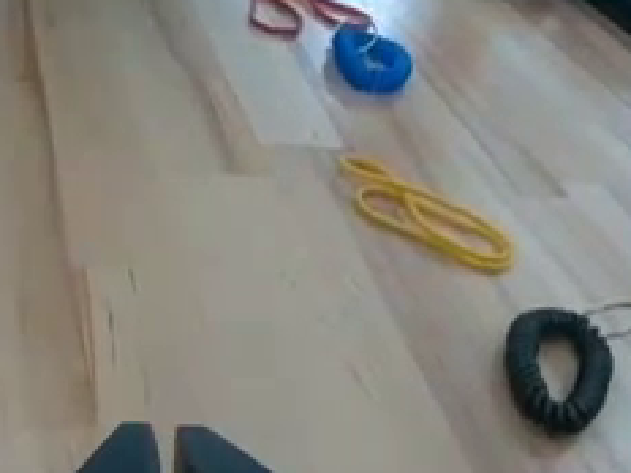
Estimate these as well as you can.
Q1. please estimate depth for point (x=213, y=14)
(a) 90 cm
(b) 51 cm
(c) 16 cm
(d) 29 cm
A1. (b) 51 cm

Q2. What's the length of the vector from point (x=167, y=354) to point (x=72, y=148)?
(a) 12 cm
(b) 35 cm
(c) 21 cm
(d) 7 cm
A2. (a) 12 cm

Q3. Compute the depth of point (x=373, y=74) in camera coordinates.
(a) 22 cm
(b) 47 cm
A3. (b) 47 cm

